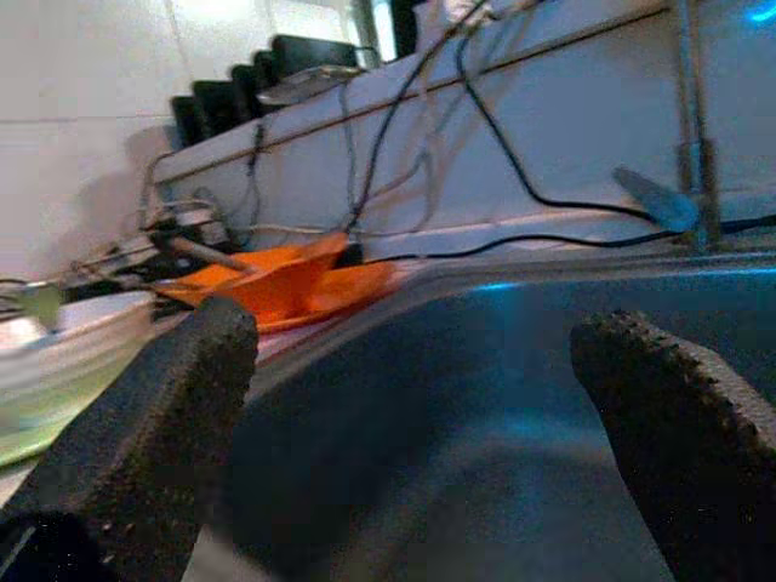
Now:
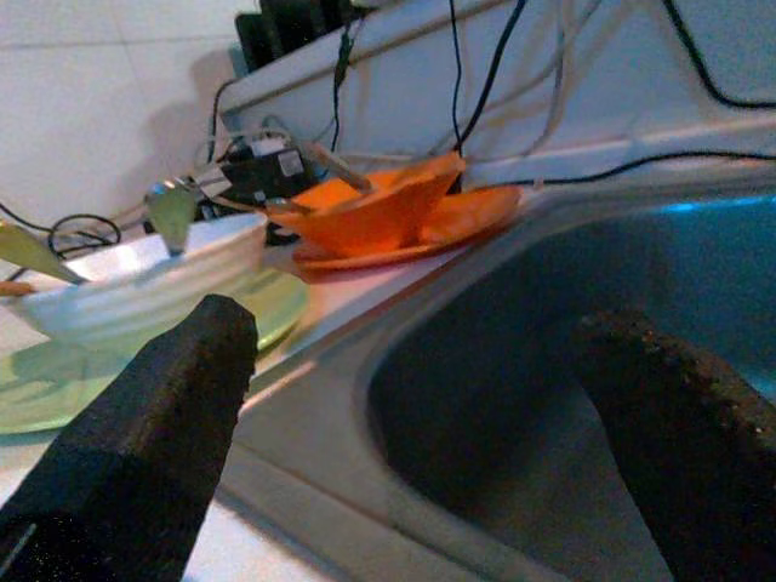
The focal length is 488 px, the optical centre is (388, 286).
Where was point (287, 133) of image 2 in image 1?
[215, 205]
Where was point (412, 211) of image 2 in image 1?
[294, 287]
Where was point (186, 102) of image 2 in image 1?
[120, 173]
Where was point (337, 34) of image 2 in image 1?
[254, 123]
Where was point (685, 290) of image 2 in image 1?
[524, 353]
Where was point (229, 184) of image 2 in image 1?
[156, 252]
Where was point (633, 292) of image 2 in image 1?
[484, 355]
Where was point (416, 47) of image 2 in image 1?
[319, 139]
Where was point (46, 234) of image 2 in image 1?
out of view
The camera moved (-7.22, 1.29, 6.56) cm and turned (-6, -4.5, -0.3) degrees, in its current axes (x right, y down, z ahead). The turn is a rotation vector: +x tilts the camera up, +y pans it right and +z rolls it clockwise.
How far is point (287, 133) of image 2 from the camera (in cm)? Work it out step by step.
Match in image 1: (215, 205)
Lens distortion: small
With the camera's turn undone = (215, 205) rotated by (6, 4.5, 0.3) degrees = (254, 153)
Disparity in x = 254 − 287 = -33 px
Pixels from centre = 254 − 388 = -134 px
Depth = (focal length × move right − pixels from centre × move ahead) / disparity = (488 × (-7.22) − (-134) × 6.56) / (-33) = (-3523.36 − (-879.04)) / (-33) = -2644.32 / (-33) = 80.1 cm
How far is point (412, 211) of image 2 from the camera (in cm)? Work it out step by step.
Match in image 1: (294, 287)
Lens distortion: small
With the camera's turn undone = (294, 287) rotated by (6, 4.5, 0.3) degrees = (333, 236)
Disparity in x = 333 − 412 = -79 px
Pixels from centre = 333 − 388 = -55 px
Depth = (focal length × move right − pixels from centre × move ahead) / disparity = (488 × (-7.22) − (-55) × 6.56) / (-79) = (-3523.36 − (-360.8)) / (-79) = -3162.56 / (-79) = 40.0 cm
